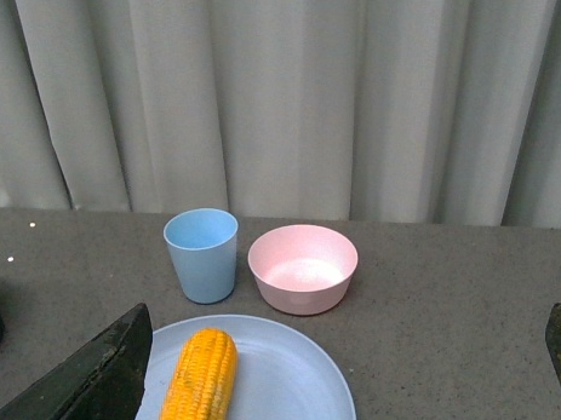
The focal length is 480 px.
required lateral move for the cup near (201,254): left
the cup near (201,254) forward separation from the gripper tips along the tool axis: 32.0 cm
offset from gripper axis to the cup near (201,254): 10.8 cm left; 21.4 cm down
